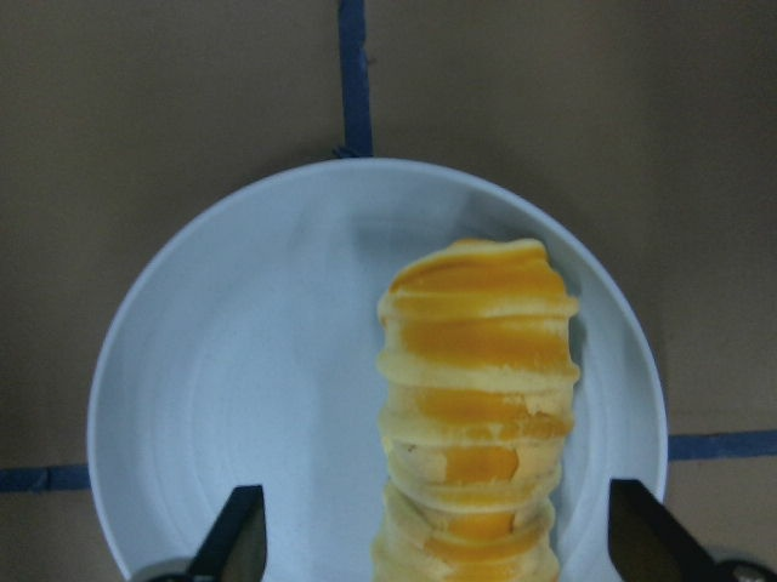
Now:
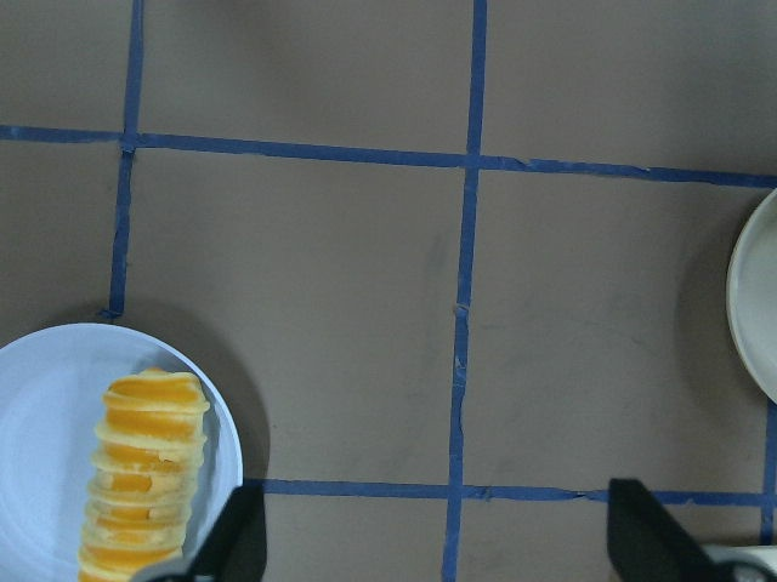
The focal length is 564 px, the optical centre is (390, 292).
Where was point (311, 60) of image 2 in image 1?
out of view
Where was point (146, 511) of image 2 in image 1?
[510, 517]
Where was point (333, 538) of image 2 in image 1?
out of view
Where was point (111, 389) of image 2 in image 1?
[399, 287]
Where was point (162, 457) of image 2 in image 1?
[531, 408]
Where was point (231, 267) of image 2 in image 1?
[563, 41]
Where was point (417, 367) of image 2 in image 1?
out of view
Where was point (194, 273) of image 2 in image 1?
[495, 62]
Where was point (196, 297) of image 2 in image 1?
[502, 109]
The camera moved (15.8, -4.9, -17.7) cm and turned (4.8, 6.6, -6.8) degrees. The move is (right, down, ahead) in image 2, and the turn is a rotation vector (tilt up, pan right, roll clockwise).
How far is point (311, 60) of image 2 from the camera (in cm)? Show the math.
Match in image 1: out of view, so can't triangulate
Depth by eye ~ 39.5 cm
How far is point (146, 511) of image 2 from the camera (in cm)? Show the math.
Match in image 1: (510, 517)
Lens distortion: small
Without the rotation = (510, 517) rotated by (-4.8, -6.6, 6.8) degrees = (416, 579)
Disparity in x = 416 - 146 = 270 px
Pixels from centre = 416 - 390 = 26 px
Depth = (focal length * move right - pixels from centre * move ahead) / disparity = (564 * 15.8 - 26 * (-17.7)) / 270 = (8911.2 - (-460.2)) / 270 = 9371.4 / 270 = 34.7 cm
